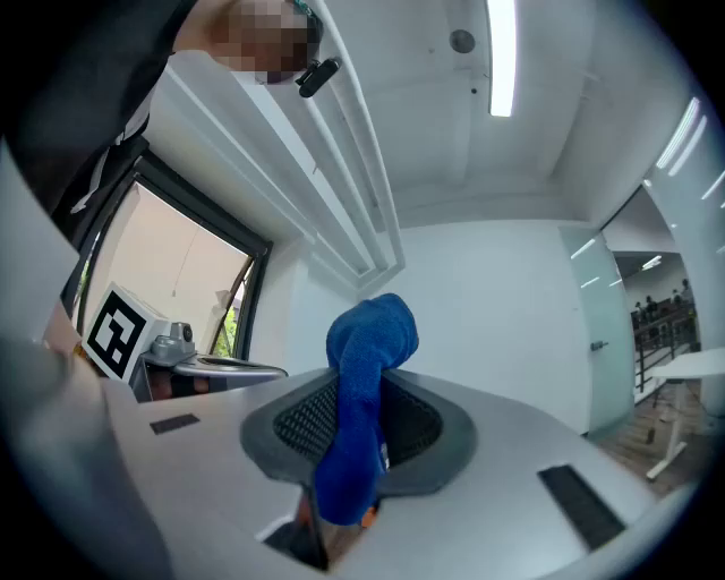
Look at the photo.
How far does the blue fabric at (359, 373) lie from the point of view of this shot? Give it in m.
0.096
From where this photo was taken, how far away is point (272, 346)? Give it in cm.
78.4
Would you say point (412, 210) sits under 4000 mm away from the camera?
Yes
